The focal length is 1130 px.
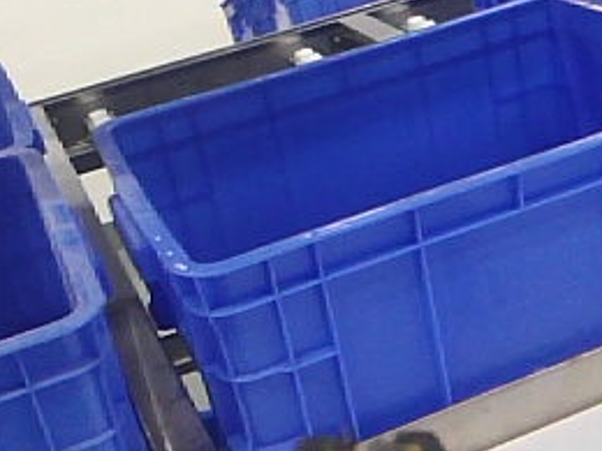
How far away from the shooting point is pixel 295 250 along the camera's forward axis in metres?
0.64

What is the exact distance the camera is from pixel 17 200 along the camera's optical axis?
0.89m

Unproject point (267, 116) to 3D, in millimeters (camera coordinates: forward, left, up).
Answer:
(940, 27, 90)

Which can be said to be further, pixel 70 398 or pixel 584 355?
pixel 584 355

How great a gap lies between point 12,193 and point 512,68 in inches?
17.23

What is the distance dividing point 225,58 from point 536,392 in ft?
3.25

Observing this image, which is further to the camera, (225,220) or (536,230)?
(225,220)

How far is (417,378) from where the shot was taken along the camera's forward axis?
27.92 inches

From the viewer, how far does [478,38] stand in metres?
0.98

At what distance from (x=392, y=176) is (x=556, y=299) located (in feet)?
0.96

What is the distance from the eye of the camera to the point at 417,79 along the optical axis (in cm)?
97.2

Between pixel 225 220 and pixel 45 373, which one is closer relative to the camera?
pixel 45 373

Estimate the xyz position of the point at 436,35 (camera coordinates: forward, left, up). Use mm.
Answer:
(966, -115, 162)

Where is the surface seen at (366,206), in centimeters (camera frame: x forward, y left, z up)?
(99.0, -5.8, 1.6)

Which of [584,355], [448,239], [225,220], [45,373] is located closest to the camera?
[45,373]

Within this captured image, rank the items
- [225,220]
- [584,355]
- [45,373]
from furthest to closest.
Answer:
1. [225,220]
2. [584,355]
3. [45,373]

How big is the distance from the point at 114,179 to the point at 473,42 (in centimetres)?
35.5

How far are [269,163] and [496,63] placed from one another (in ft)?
0.72

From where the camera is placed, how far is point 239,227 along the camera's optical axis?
3.142ft

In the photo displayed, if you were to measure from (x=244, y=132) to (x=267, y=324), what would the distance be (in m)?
0.31

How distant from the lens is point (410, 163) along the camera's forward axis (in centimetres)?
99.2

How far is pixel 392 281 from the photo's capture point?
0.68 meters

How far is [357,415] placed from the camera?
27.70 inches
